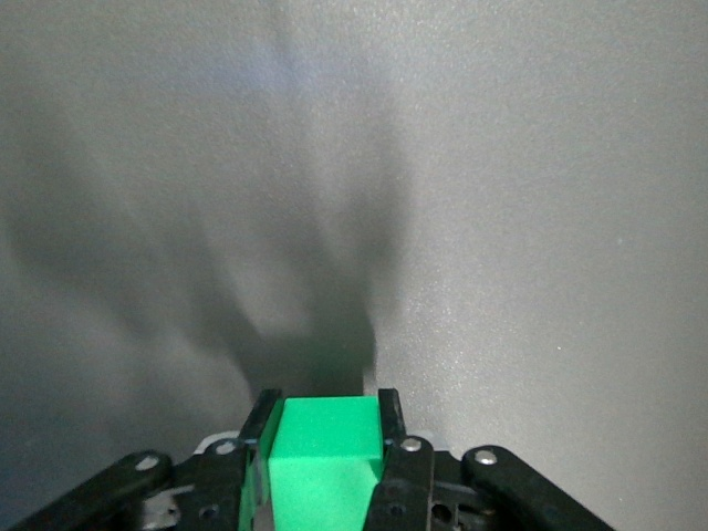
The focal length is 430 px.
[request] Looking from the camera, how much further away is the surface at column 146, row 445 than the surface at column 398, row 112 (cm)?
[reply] 3.5 cm.
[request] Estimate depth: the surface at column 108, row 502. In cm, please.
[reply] 9.5 cm.
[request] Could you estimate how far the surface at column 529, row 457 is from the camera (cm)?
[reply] 19.1 cm.
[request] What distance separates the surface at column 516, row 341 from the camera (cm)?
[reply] 17.2 cm.
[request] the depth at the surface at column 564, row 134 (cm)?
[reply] 14.8 cm.
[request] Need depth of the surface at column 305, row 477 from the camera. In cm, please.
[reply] 13.1 cm.
